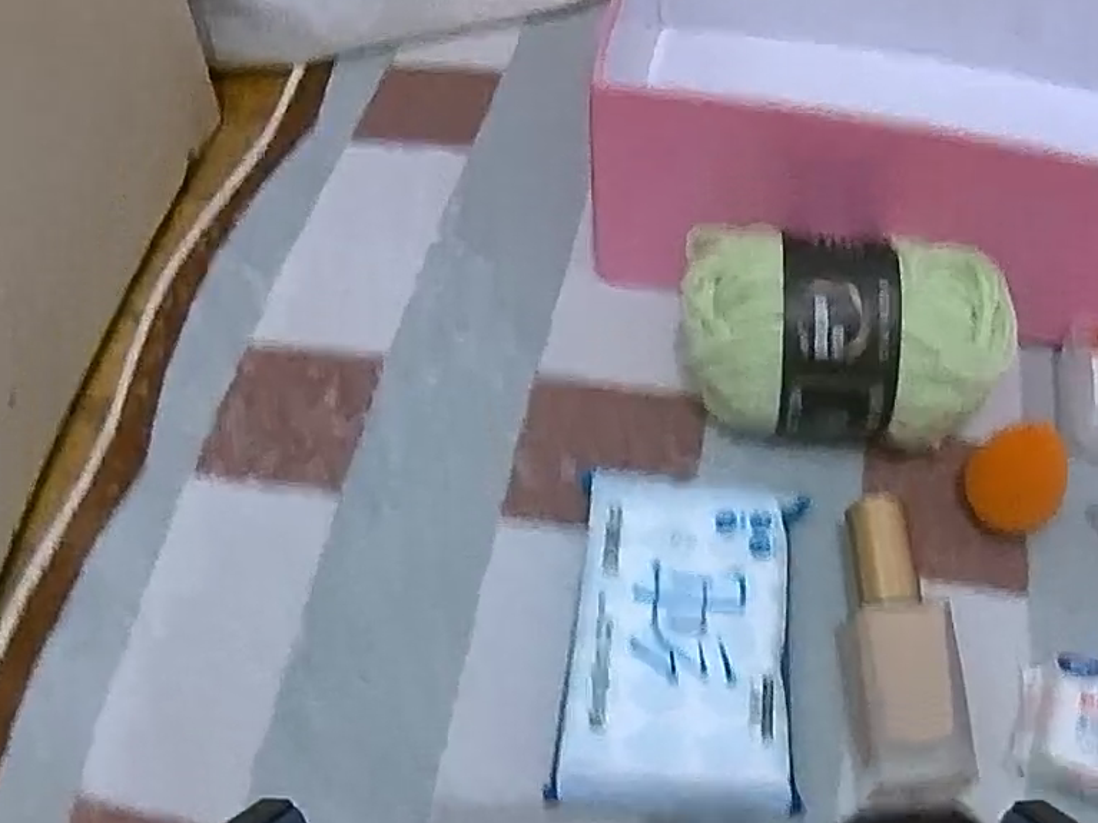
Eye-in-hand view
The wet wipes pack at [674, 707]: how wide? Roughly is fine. approximately 7 centimetres
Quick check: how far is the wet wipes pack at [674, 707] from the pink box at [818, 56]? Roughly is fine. approximately 37 centimetres
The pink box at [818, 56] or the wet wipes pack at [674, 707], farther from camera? the pink box
